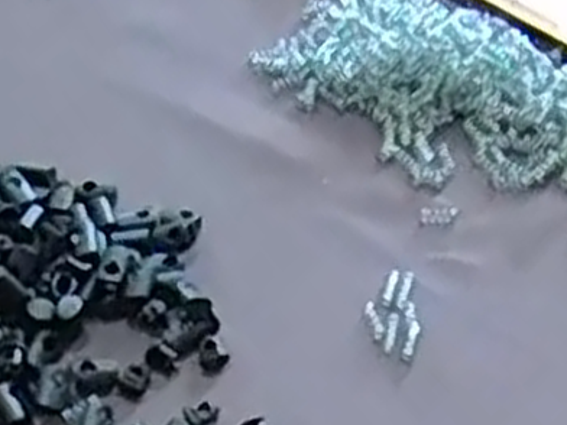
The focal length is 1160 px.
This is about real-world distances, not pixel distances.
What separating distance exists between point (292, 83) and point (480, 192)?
0.093 meters

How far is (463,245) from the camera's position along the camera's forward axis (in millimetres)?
426

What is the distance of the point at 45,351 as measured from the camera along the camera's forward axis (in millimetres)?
398

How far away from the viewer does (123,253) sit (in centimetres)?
41.7

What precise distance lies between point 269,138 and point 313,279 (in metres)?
0.074

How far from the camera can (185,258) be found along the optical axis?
42.3 cm

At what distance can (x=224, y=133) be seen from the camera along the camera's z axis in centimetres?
47.0

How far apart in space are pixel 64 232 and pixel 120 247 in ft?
0.073

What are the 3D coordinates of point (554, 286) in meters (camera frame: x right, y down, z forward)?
(0.097, 0.026, 0.413)

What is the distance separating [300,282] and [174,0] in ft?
0.553

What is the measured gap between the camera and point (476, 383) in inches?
15.34

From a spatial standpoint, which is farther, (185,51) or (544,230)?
(185,51)

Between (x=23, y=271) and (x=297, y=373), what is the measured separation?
10.2 cm

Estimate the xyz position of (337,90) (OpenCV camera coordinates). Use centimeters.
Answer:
(2.2, -5.0, 46.9)

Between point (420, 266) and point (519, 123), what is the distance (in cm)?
7.6

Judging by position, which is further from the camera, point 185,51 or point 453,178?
point 185,51

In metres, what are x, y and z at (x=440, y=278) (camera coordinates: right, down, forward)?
(0.056, 0.024, 0.417)

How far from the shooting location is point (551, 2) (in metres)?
0.489

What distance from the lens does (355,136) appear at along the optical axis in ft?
1.521

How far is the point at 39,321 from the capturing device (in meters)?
0.399
